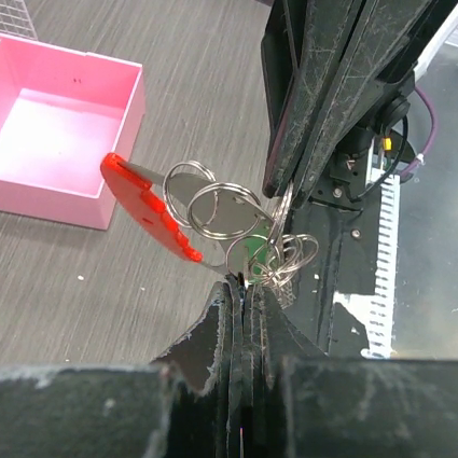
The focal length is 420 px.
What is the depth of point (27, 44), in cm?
43.4
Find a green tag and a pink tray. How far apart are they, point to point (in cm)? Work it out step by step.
Green tag: pixel (253, 252), depth ~ 14.5 cm
Pink tray: pixel (22, 185), depth ~ 37.6 cm
Offset across the image ~ 21.4 cm
Depth offset = 37.6 - 14.5 = 23.1 cm
Straight-line distance = sqrt(offset across the image**2 + depth offset**2) = sqrt(21.4**2 + 23.1**2) = 31.5 cm
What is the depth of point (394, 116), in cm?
42.7
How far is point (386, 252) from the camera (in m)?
0.494
